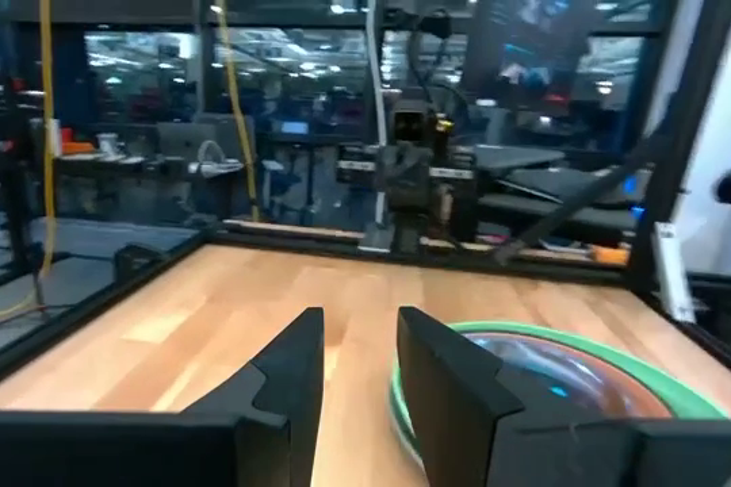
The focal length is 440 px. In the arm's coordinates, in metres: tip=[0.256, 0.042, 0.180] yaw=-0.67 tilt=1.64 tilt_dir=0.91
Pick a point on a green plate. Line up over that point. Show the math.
Green plate: at (688, 405)
Spot straight below the gripper: below the image
Offset right in the image ≈ 0.304 m
Offset up in the image ≈ 0.207 m
Image right, in the arm's axes = (cos(yaw), sin(yaw)) = (cos(-0.67), sin(-0.67)) = (0.784, -0.621)
Image up, in the arm's axes = (-sin(yaw), cos(yaw)) = (0.621, 0.784)
Move = offset right * image right + offset up * image up = 0.304 * (0.784, -0.621) + 0.207 * (0.621, 0.784) = (0.367, -0.026) m
Goal = tip + move = (0.256, 0.042) + (0.367, -0.026) = (0.623, 0.016) m
Length of the move = sqrt(0.367^2 + (-0.026)^2) = 0.368 m
Lined up before moving (within 0.02 m)? 0.368 >= 0.02, so no
